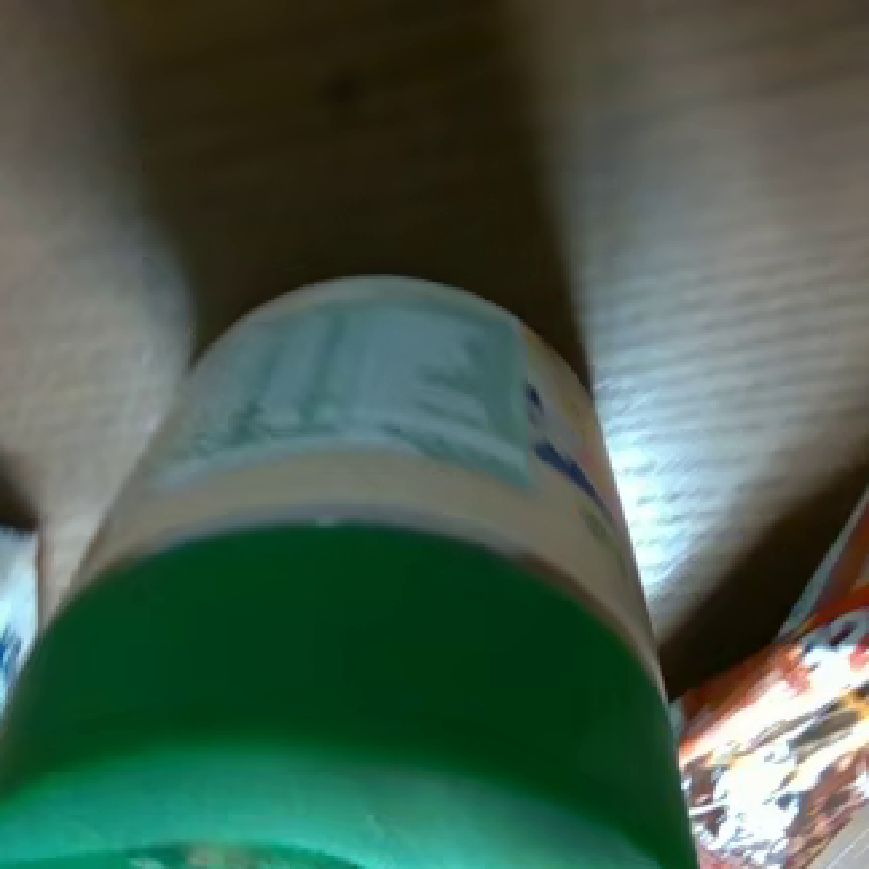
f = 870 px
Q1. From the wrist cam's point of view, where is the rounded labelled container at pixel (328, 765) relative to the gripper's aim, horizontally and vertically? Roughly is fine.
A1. left: 0 inches; up: 1 inch

